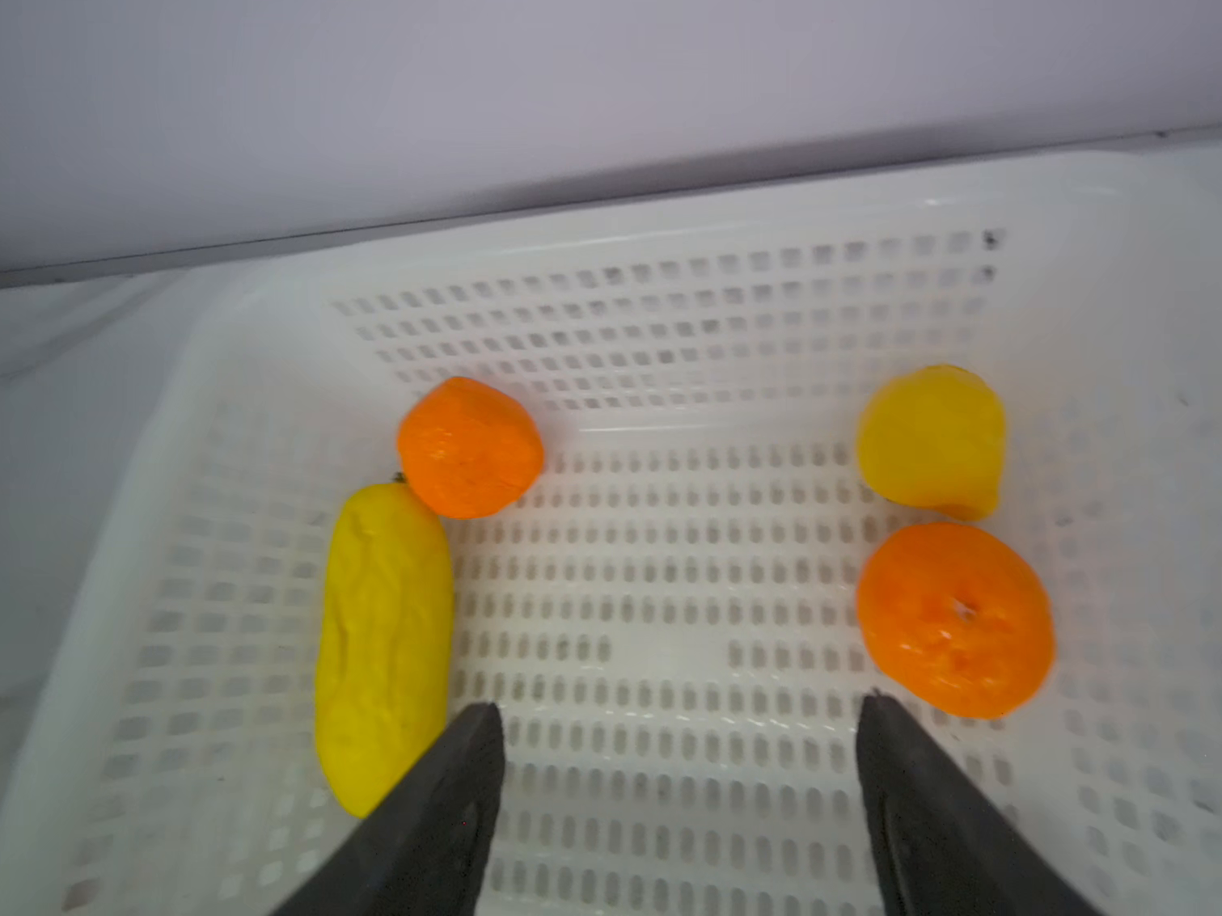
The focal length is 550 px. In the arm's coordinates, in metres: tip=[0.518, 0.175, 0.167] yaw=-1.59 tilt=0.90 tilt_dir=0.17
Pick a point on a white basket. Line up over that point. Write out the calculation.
White basket: at (695, 331)
Where the gripper would land: (750, 693)
Gap right in the picture ≈ -0.008 m
Gap up in the picture ≈ 0.127 m
Picture right, in the arm's axes = (cos(yaw), sin(yaw)) = (cos(-1.59), sin(-1.59)) = (-0.019, -1.000)
Picture up, in the arm's axes = (-sin(yaw), cos(yaw)) = (1.000, -0.019)
Move = gap right · picture right + gap up · picture up = -0.008 · (-0.019, -1.000) + 0.127 · (1.000, -0.019) = (0.127, 0.006) m
Goal = tip + move = (0.518, 0.175) + (0.127, 0.006) = (0.645, 0.181) m
Distance to move = √(0.127² + 0.006²) = 0.127 m
Lined up to begin with (within 0.02 m)? 0.127 ≥ 0.02, so no
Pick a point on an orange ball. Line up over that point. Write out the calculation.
Orange ball: at (469, 442)
Where the gripper would land: (750, 693)
Gap right in the picture ≈ -0.107 m
Gap up in the picture ≈ 0.091 m
Picture right, in the arm's axes = (cos(yaw), sin(yaw)) = (cos(-1.59), sin(-1.59)) = (-0.019, -1.000)
Picture up, in the arm's axes = (-sin(yaw), cos(yaw)) = (1.000, -0.019)
Move = gap right · picture right + gap up · picture up = -0.107 · (-0.019, -1.000) + 0.091 · (1.000, -0.019) = (0.093, 0.105) m
Goal = tip + move = (0.518, 0.175) + (0.093, 0.105) = (0.611, 0.280) m
Distance to move = √(0.093² + 0.105²) = 0.140 m
Lined up to begin with (within 0.02 m)? 0.140 ≥ 0.02, so no
